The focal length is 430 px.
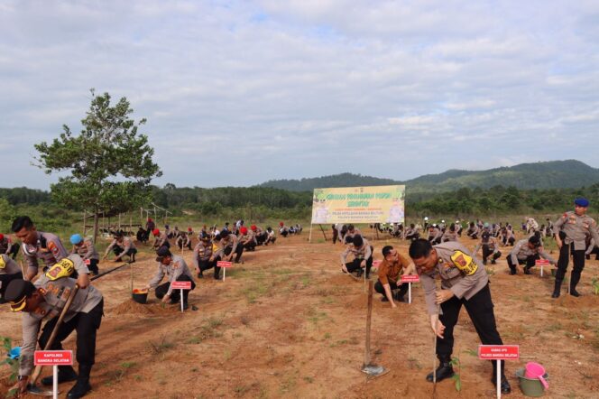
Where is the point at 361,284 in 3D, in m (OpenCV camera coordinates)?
(1.57, 2.17, 11.02)

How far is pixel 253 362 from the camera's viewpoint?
242 inches

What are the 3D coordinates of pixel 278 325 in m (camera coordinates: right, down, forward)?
(-0.39, 2.29, 7.89)

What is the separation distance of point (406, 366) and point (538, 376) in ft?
5.23

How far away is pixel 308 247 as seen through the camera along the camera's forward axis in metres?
21.2

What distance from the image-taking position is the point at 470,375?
17.9 ft

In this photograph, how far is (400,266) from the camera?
8.90 meters

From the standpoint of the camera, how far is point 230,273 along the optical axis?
13.5m

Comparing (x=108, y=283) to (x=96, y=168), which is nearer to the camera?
(x=108, y=283)

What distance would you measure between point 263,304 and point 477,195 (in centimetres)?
6935

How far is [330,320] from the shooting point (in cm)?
809

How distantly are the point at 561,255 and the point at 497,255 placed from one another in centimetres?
610

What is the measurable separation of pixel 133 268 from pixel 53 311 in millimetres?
10161

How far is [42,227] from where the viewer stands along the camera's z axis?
28.4 m

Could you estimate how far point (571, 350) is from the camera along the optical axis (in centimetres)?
633

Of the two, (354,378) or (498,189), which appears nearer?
(354,378)

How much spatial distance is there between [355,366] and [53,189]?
18795mm

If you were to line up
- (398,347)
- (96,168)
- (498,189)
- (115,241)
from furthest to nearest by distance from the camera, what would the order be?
1. (498,189)
2. (96,168)
3. (115,241)
4. (398,347)

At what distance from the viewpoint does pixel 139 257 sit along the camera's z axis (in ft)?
57.7

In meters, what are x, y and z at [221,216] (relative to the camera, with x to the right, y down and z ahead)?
(-8.10, 1.73, 44.91)

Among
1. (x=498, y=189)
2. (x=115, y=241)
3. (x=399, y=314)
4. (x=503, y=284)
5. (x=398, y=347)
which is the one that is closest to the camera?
(x=398, y=347)

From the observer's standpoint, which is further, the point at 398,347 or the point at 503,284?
the point at 503,284

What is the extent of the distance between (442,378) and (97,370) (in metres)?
4.44
